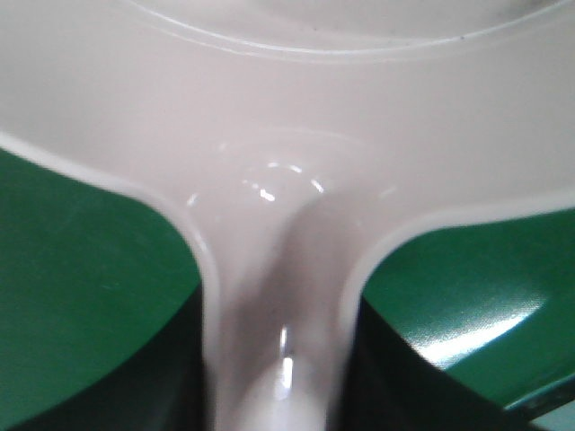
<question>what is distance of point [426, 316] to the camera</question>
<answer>Approximately 20 cm.</answer>
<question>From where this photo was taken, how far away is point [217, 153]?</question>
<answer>The depth is 14 cm.</answer>
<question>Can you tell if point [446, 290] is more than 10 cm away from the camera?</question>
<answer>Yes.</answer>
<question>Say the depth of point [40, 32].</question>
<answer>12 cm.</answer>
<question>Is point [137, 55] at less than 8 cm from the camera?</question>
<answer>No.</answer>
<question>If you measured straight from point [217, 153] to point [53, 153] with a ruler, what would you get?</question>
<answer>They're about 6 cm apart.</answer>
